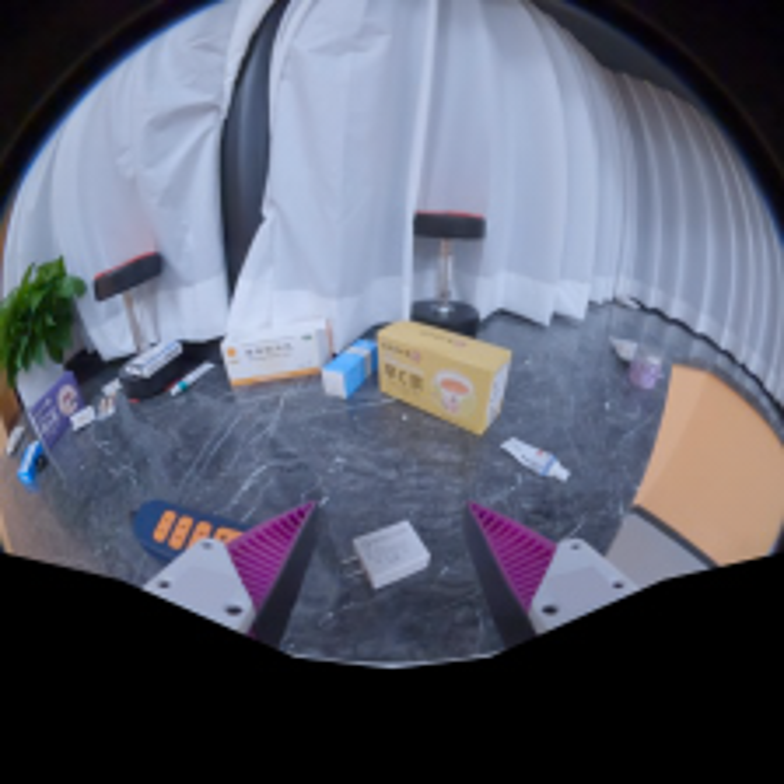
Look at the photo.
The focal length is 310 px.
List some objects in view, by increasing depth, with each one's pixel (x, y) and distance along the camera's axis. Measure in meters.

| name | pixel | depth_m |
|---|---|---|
| white power adapter | [386, 554] | 0.223 |
| white toothpaste tube | [537, 460] | 0.338 |
| yellow cardboard box | [460, 379] | 0.367 |
| black stand | [134, 386] | 0.427 |
| white toothpaste tube | [155, 358] | 0.439 |
| purple plastic cup | [645, 365] | 0.460 |
| blue white box | [358, 362] | 0.476 |
| white orange medicine box | [302, 348] | 0.496 |
| black stand | [460, 316] | 0.631 |

